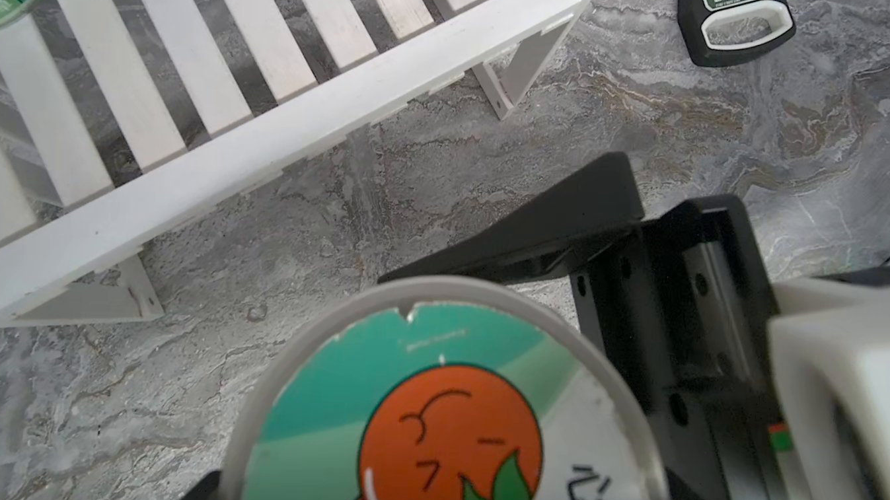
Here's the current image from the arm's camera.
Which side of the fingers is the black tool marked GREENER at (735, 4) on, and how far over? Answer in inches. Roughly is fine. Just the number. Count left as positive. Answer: -10
